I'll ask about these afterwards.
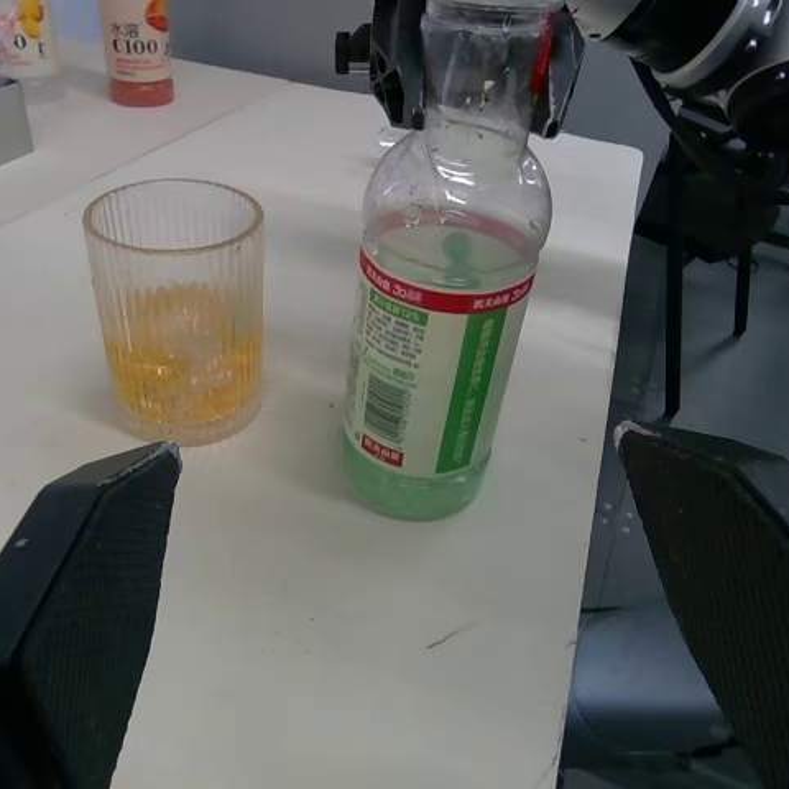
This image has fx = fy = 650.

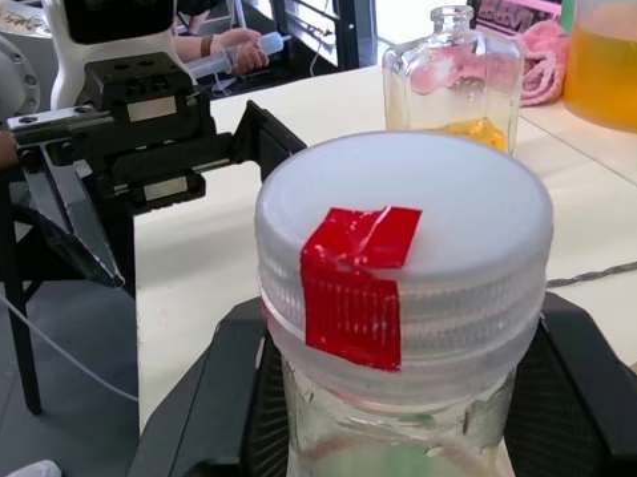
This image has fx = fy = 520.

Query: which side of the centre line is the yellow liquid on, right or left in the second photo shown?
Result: right
